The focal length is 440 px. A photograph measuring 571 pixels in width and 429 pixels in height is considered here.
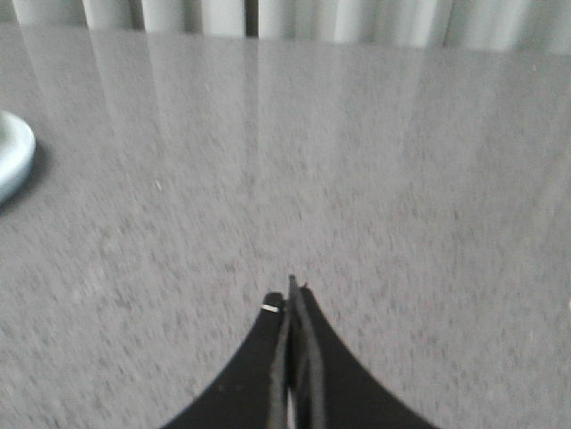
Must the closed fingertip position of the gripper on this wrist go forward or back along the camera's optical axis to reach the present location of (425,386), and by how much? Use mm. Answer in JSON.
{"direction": "forward", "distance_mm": 95}

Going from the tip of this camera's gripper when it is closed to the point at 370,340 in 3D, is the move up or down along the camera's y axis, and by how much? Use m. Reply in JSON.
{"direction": "down", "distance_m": 0.040}

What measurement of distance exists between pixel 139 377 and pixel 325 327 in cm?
15.3

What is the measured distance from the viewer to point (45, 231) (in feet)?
0.956

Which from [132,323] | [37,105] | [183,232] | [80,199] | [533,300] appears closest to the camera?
[132,323]

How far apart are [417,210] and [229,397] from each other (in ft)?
0.907

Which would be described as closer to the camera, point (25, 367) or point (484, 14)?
point (25, 367)

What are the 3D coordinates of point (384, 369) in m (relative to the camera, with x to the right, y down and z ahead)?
(0.050, 0.082, 0.218)

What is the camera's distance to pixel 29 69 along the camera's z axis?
520mm

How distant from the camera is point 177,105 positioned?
0.454 metres

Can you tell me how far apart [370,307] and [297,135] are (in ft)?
0.680

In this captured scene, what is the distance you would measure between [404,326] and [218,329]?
0.330 feet

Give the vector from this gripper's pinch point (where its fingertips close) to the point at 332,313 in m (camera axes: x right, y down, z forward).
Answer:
(0.025, 0.029, 0.128)

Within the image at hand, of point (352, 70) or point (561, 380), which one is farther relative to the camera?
point (352, 70)

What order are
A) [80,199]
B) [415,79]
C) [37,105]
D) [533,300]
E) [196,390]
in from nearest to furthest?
[196,390], [533,300], [80,199], [37,105], [415,79]

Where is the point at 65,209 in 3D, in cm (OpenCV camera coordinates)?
(-15.2, 0.4, 31.0)

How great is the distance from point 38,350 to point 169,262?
82 millimetres

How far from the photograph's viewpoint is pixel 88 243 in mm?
283

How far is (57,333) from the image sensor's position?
0.228 metres

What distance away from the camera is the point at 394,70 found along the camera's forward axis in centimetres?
56.1

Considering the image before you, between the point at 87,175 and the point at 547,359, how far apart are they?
327 mm

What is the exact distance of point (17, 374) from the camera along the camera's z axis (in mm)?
210

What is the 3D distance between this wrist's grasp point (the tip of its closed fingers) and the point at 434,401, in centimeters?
12.7

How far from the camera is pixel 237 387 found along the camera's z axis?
0.072 meters

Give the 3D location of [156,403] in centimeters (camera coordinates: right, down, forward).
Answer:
(-5.7, 9.0, 20.1)

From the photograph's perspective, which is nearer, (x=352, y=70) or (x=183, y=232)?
(x=183, y=232)

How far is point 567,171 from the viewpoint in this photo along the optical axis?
375 millimetres
